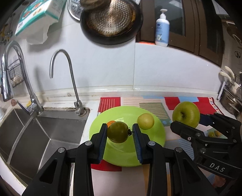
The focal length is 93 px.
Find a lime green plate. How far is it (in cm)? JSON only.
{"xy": [156, 138], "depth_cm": 22.8}
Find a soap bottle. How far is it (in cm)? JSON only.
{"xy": [163, 30], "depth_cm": 25.9}
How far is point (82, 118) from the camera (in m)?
0.338
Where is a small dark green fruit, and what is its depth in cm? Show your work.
Pixel: (118, 132)
Edge pixels: (110, 140), (126, 124)
Size in pixels = sqrt((126 - 110)**2 + (140 - 124)**2) = 23 px
Real size ~ 2.7 cm
Depth = focal length * real size / size in pixels = 93 * 2.7 / 23 = 10.9 cm
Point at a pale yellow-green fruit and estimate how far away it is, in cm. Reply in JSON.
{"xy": [145, 121], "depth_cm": 24.8}
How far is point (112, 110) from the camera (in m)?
0.321
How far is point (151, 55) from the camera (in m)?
0.320
